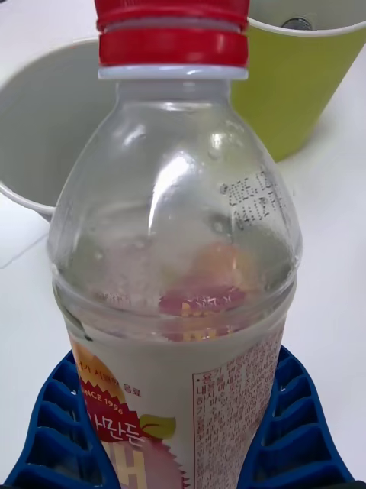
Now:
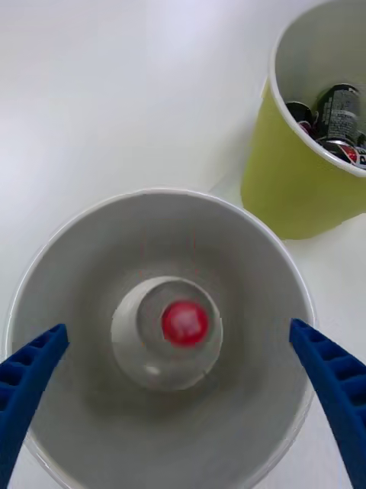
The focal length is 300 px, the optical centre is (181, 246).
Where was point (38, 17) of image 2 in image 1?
[74, 2]
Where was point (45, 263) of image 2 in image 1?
[27, 77]
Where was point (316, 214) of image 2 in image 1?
[263, 108]
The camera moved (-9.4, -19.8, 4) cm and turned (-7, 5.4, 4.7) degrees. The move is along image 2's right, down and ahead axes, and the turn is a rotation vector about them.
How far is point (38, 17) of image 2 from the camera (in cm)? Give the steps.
Same point in image 1: (74, 2)
Lens distortion: small
With the camera's turn undone = (74, 2) rotated by (7, -5.4, -4.7) degrees = (0, -67)
Shift in y = -67 - 17 = -84 px
Pixels from centre = -67 - 246 = -313 px
Depth = (focal length * move down - pixels from centre * move ahead) / shift = (300 * (-19.8) - (-313) * 4) / (-84) = (-5940 - (-1252)) / (-84) = -4688 / (-84) = 55.8 cm
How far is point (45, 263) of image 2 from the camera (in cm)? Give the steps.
Same point in image 1: (27, 77)
Lens distortion: small
With the camera's turn undone = (27, 77) rotated by (7, -5.4, -4.7) degrees = (-43, 29)
Shift in y = 29 - 263 = -234 px
Pixels from centre = 29 - 246 = -217 px
Depth = (focal length * move down - pixels from centre * move ahead) / shift = (300 * (-19.8) - (-217) * 4) / (-234) = (-5940 - (-868)) / (-234) = -5072 / (-234) = 21.7 cm
